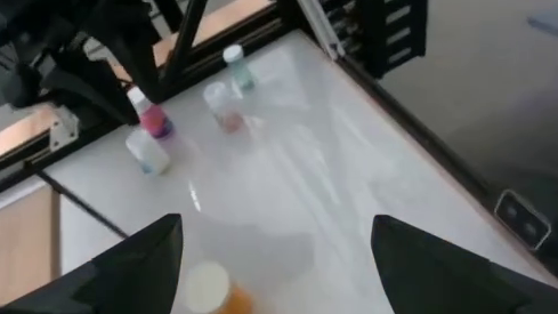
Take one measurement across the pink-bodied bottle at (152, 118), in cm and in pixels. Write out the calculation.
Real span: about 8.1 cm
Edge pixels: (131, 88), (165, 136)
Apparent span = sqrt((165 - 131)^2 + (136 - 88)^2) = 59 px
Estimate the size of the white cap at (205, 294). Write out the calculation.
Real span: about 4.3 cm
Edge pixels: (202, 313), (213, 261)
Apparent span = sqrt((213 - 202)^2 + (313 - 261)^2) = 53 px
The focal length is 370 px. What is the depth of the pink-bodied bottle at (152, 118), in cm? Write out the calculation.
Distance = focal length * real span / apparent span = 370 * 8.1 / 59 = 50.8 cm
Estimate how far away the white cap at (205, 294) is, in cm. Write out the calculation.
Distance = focal length * real span / apparent span = 370 * 4.3 / 53 = 30.0 cm
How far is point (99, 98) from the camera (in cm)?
30.3
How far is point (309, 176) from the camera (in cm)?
42.1
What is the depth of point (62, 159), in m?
0.593
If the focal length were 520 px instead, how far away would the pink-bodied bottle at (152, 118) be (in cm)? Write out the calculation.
Distance = focal length * real span / apparent span = 520 * 8.1 / 59 = 71.4 cm
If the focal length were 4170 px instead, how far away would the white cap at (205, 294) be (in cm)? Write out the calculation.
Distance = focal length * real span / apparent span = 4170 * 4.3 / 53 = 338.3 cm
